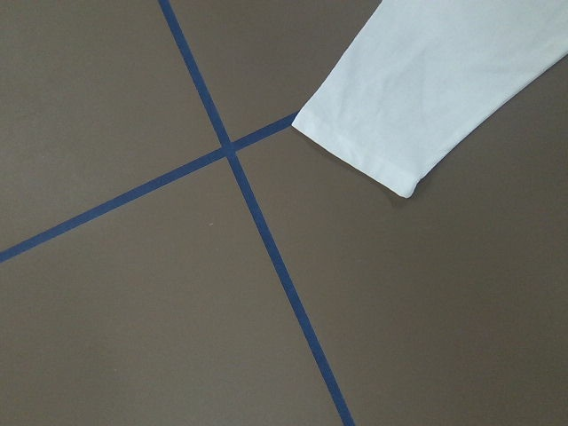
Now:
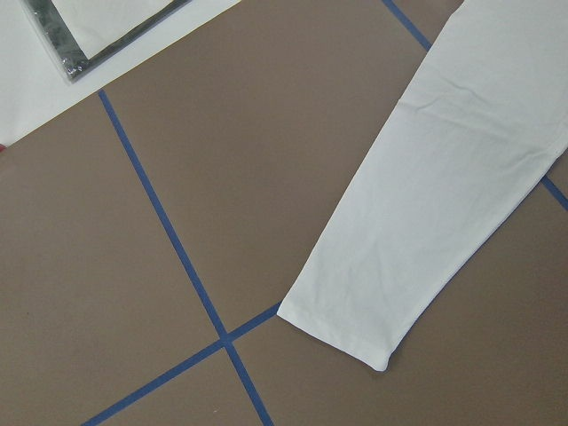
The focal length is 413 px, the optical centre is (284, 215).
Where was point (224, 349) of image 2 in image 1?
[225, 158]
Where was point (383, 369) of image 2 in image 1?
[408, 196]
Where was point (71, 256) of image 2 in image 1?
[43, 32]
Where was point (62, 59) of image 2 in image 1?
out of view
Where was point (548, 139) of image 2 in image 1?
out of view
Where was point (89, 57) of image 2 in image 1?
out of view
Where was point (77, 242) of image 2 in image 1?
[50, 16]
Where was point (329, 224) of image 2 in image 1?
[369, 22]
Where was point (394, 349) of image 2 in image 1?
[424, 175]
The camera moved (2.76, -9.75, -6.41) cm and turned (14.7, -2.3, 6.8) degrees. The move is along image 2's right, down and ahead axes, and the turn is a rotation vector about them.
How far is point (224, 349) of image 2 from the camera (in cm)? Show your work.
Match in image 1: (225, 158)
Lens distortion: small
With the camera's turn undone = (225, 158) rotated by (-14.7, 2.3, -6.8) degrees = (242, 271)
Disparity in y = 271 - 349 = -78 px
Pixels from centre = 271 - 215 = 56 px
Depth = (focal length * move down - pixels from centre * move ahead) / disparity = (413 * (-9.75) - 56 * (-6.41)) / (-78) = (-4026.75 - (-358.96)) / (-78) = -3667.79 / (-78) = 47.0 cm
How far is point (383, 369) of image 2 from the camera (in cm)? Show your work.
Match in image 1: (408, 196)
Lens distortion: small
With the camera's turn undone = (408, 196) rotated by (-14.7, 2.3, -6.8) degrees = (432, 287)
Disparity in y = 287 - 369 = -82 px
Pixels from centre = 287 - 215 = 72 px
Depth = (focal length * move down - pixels from centre * move ahead) / disparity = (413 * (-9.75) - 72 * (-6.41)) / (-82) = (-4026.75 - (-461.52)) / (-82) = -3565.23 / (-82) = 43.5 cm
